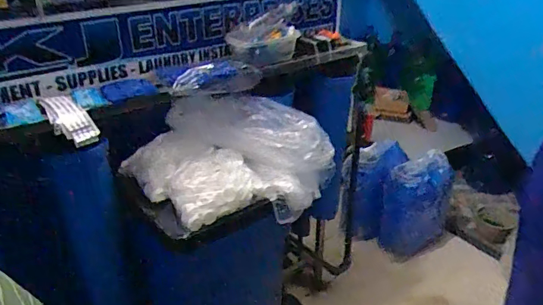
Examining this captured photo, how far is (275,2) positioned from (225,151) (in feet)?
1.357

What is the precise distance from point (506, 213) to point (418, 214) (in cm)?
54.5

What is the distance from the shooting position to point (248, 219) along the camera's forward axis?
954 millimetres

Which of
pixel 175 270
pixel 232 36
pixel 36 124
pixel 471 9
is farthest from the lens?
pixel 471 9

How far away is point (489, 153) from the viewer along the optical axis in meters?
2.280

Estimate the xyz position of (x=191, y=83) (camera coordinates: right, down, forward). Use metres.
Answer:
(-0.170, -0.146, 0.914)

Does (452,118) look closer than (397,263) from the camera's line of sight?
No

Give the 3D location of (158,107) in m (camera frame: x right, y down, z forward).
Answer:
(-0.254, -0.101, 0.963)

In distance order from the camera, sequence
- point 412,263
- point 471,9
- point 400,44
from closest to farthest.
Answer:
point 471,9
point 412,263
point 400,44

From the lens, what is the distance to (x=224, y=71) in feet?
3.062

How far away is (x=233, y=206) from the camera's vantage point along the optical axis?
0.910 m

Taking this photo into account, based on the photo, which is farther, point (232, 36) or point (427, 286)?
point (427, 286)

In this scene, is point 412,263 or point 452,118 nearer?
point 412,263

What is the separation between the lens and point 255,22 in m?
1.054

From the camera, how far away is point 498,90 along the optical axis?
1.921m

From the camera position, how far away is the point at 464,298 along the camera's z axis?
166.5 cm

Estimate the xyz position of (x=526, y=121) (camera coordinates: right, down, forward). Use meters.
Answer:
(1.145, -0.140, 1.927)

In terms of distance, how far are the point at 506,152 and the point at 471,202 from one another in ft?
1.088

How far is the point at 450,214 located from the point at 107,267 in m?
1.738

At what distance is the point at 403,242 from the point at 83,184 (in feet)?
4.927

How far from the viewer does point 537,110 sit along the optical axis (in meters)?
1.862

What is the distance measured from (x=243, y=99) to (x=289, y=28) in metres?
0.225

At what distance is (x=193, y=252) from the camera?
92.5cm
